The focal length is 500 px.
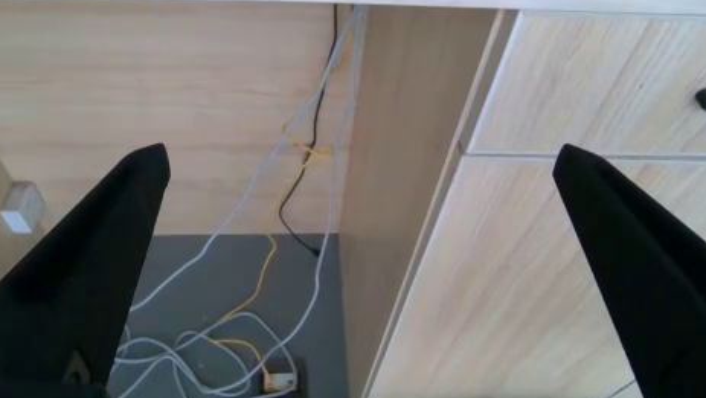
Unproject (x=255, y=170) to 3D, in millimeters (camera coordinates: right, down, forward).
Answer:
(-210, -60, 1099)

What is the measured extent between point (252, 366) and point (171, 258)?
1.093 feet

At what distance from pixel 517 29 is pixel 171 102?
0.774m

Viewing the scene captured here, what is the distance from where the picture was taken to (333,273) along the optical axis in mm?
1225

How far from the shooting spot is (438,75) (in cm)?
44.7

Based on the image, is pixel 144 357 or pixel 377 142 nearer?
pixel 377 142

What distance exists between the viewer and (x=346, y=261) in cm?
108.1

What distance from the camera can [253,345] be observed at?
1117mm

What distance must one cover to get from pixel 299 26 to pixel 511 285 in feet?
1.746

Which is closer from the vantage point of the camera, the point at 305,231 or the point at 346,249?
the point at 346,249

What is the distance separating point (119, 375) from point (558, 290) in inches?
35.49

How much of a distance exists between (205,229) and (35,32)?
0.580 metres

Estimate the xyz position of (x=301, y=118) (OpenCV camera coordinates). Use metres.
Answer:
(-0.100, -0.155, 0.989)

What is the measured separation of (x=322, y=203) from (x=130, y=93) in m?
0.478

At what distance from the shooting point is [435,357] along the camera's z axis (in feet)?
2.358

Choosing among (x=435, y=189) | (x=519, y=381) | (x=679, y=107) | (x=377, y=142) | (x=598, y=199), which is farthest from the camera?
(x=519, y=381)

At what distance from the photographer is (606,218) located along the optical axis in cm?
11.4

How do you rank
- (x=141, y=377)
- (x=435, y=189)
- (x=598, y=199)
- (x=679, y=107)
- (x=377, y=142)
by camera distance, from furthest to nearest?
(x=141, y=377) → (x=377, y=142) → (x=435, y=189) → (x=679, y=107) → (x=598, y=199)

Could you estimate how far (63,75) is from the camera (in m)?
0.882

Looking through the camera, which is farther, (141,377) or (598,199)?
(141,377)

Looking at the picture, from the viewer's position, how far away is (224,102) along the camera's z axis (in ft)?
3.129

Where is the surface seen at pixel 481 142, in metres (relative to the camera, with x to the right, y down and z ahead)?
(0.096, -0.042, 0.390)

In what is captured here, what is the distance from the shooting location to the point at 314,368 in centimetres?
110.1
